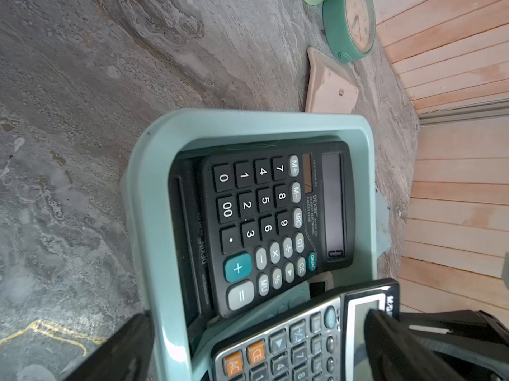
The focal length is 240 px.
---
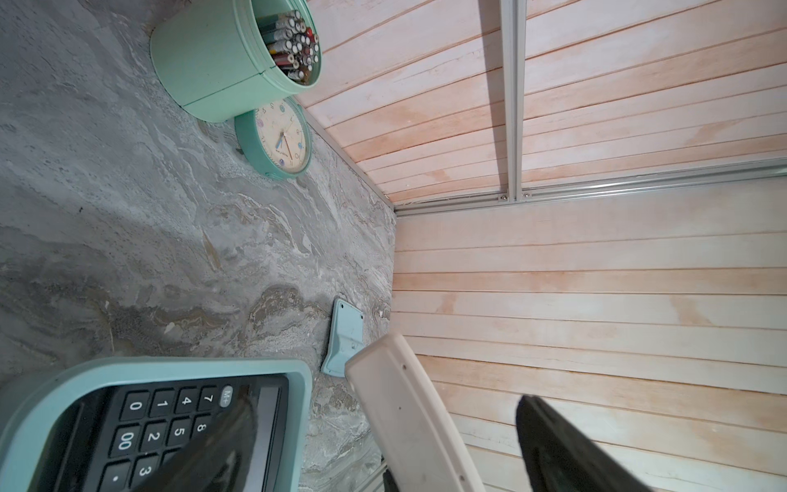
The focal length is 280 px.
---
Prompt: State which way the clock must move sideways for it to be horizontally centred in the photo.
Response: right

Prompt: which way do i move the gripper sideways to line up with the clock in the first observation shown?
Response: right

